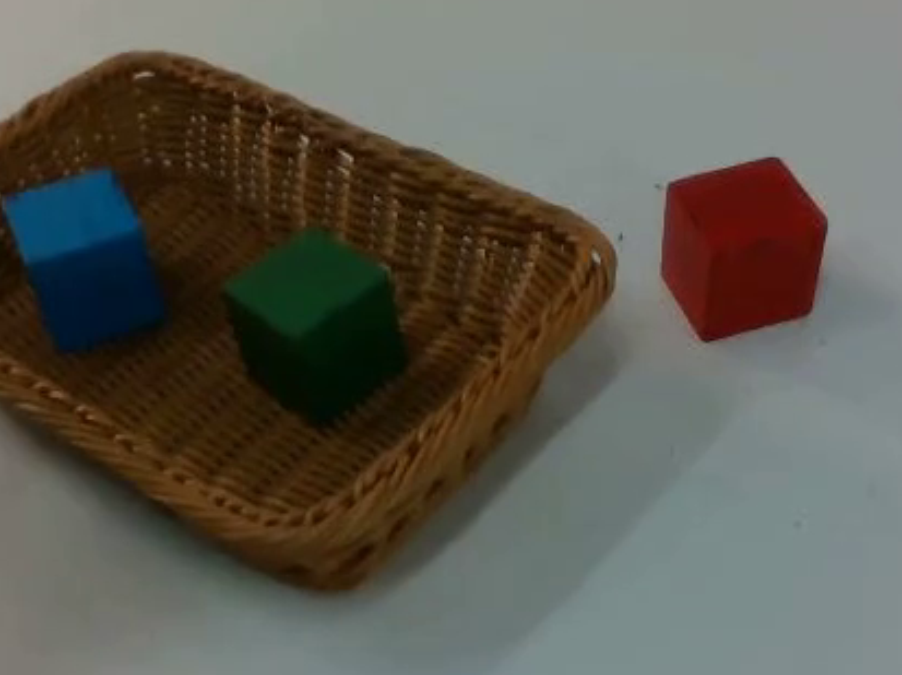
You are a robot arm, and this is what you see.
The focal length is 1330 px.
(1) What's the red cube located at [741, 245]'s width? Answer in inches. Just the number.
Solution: 2.9
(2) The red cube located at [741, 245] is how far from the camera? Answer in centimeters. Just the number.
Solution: 52.3
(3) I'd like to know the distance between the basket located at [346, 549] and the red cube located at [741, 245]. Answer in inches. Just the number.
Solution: 7.9
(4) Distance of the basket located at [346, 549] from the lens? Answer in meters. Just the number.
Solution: 0.461
